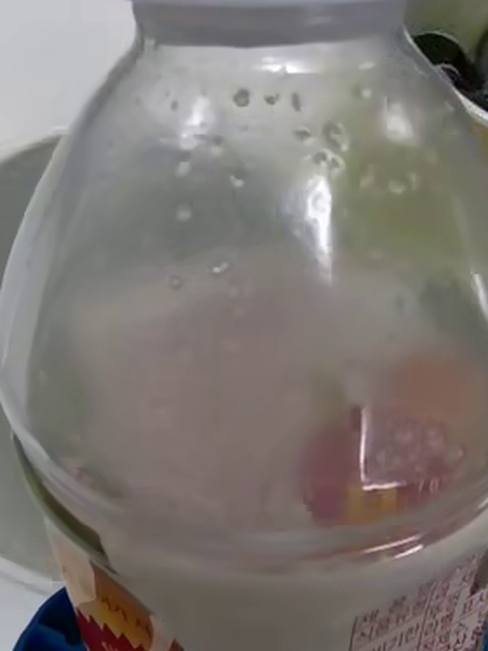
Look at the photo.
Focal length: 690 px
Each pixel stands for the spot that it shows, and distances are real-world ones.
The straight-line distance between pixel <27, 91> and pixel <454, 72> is 333 millimetres.
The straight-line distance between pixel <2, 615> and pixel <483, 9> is 506 millimetres.
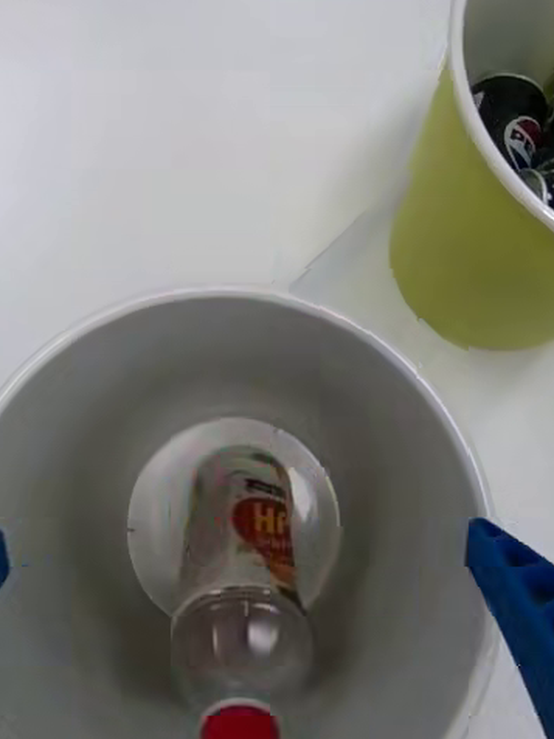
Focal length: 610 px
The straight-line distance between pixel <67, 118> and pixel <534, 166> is 358 millimetres.
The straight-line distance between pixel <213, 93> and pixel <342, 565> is 383 millimetres.
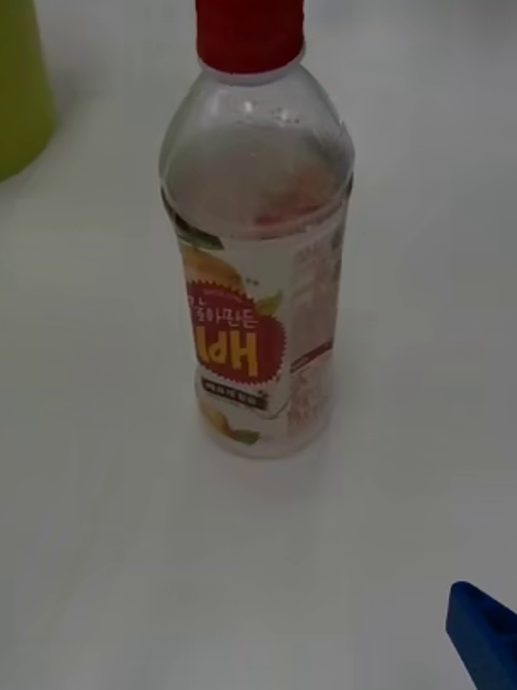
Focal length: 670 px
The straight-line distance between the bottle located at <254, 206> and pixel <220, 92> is 35 millimetres.
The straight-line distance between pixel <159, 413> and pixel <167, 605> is 104 millimetres.
